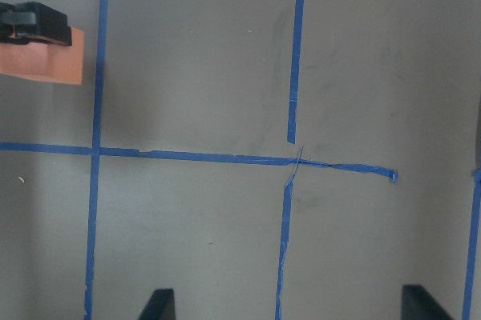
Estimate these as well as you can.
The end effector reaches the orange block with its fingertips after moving 23 cm to the left, 13 cm up and 21 cm forward.
